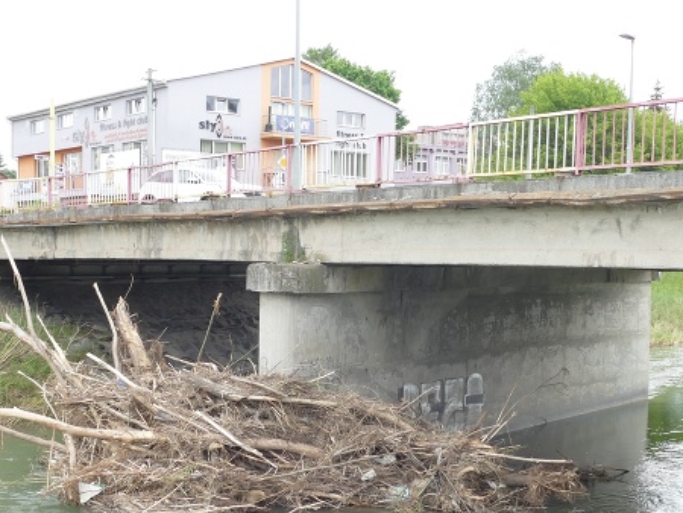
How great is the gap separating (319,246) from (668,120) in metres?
5.98

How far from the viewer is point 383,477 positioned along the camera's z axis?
1361cm

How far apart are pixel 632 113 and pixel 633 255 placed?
1721mm

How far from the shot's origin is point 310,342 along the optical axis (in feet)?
53.4

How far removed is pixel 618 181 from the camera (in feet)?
41.6

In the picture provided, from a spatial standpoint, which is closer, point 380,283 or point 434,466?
point 434,466

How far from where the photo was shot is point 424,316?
1801cm

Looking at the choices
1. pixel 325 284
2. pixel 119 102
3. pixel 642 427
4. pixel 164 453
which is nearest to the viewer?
pixel 164 453

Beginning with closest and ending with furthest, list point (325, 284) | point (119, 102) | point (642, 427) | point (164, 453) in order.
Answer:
point (164, 453) < point (325, 284) < point (642, 427) < point (119, 102)

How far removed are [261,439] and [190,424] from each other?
0.97 meters

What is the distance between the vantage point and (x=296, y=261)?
16723mm

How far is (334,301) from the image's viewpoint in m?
16.6

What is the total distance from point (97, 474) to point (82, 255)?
9356 mm

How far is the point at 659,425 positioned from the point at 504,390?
3.91m

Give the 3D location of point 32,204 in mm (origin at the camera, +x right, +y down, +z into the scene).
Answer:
(-7458, -1252, 24906)

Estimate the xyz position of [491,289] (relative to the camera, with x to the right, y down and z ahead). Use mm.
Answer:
(2795, 618, 19232)

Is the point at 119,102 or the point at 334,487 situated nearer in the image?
the point at 334,487

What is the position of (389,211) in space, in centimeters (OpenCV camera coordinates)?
(71, -66, 1540)

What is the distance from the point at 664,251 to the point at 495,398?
311 inches

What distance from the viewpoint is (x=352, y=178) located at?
53.5ft

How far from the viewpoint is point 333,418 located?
13.9 m

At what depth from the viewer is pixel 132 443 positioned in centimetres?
1323

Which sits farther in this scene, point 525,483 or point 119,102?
point 119,102
